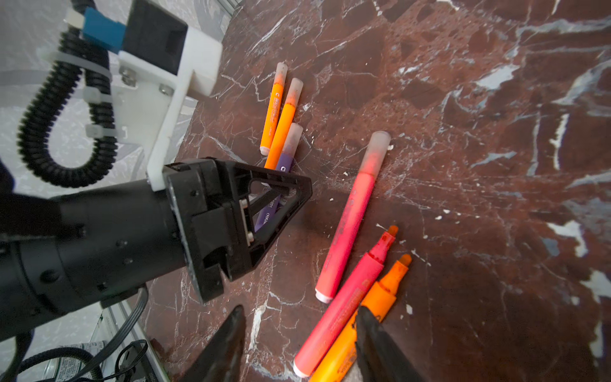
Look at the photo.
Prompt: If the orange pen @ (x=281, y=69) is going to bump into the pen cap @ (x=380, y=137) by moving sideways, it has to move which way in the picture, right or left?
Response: Right

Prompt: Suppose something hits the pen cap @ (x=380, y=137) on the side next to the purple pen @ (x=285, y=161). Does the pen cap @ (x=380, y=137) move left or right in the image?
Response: Right

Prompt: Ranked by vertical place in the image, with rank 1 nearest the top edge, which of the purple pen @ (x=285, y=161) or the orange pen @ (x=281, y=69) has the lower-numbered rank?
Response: The orange pen

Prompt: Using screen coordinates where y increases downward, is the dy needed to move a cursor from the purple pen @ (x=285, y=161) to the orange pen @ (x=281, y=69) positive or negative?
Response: Negative

